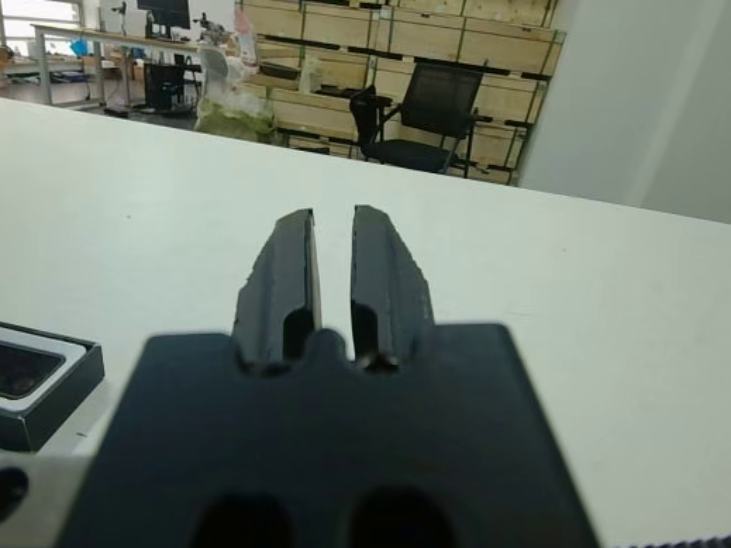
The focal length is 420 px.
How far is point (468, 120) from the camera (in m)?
2.445
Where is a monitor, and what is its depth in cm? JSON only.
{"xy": [164, 2], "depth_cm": 345.1}
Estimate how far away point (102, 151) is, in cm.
57.5
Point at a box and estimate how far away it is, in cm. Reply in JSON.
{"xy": [20, 423], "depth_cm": 16.1}
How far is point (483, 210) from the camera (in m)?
0.550
